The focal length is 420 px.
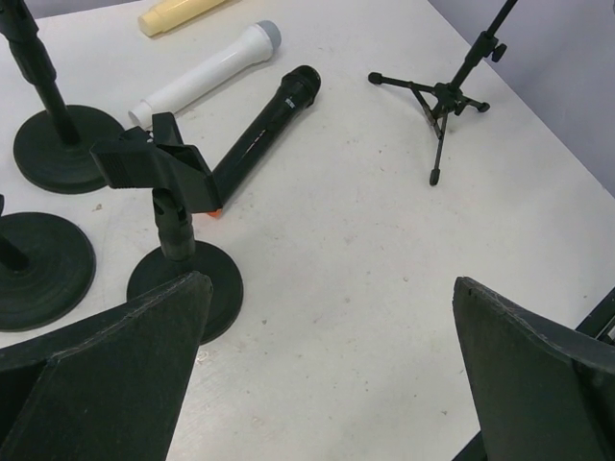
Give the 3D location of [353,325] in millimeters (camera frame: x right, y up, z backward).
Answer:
(51, -103, -450)

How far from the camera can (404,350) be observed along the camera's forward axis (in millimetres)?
448

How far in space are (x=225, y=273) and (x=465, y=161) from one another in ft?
1.243

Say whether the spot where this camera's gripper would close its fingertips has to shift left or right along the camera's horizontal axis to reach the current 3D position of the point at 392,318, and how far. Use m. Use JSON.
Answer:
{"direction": "right", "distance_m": 0.089}

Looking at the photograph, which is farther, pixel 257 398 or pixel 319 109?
pixel 319 109

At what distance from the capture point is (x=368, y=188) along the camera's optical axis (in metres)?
0.535

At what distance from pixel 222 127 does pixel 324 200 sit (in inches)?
6.22

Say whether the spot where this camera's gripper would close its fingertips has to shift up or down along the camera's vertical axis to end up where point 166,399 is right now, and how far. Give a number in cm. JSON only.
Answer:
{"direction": "down", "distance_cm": 2.9}

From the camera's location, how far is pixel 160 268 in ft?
1.390

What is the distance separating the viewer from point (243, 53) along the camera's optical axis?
1.816ft

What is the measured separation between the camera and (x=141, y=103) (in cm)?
49.5

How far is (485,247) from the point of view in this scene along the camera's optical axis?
53.1cm

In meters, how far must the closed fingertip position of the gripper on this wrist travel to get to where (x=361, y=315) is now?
0.322

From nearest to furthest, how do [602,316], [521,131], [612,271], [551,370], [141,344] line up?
1. [551,370]
2. [141,344]
3. [602,316]
4. [612,271]
5. [521,131]

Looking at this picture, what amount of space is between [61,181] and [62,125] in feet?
0.188

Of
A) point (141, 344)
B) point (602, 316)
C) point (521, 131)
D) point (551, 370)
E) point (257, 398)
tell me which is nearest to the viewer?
point (551, 370)

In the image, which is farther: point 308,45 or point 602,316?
point 308,45

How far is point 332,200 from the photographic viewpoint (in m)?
0.517

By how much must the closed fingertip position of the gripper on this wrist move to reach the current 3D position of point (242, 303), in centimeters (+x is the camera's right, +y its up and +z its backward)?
(-7.4, -5.6, -28.9)

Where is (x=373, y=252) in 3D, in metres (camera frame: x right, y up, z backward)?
(0.080, -0.026, -0.495)

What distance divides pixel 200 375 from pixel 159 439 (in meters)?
0.303

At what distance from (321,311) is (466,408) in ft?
0.619

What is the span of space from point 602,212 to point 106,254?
68.1 cm

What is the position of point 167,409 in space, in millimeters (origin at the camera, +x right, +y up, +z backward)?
(-39, -51, -120)

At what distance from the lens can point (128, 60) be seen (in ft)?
1.806

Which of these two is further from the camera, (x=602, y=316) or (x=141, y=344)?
(x=602, y=316)

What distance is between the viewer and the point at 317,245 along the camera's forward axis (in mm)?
486
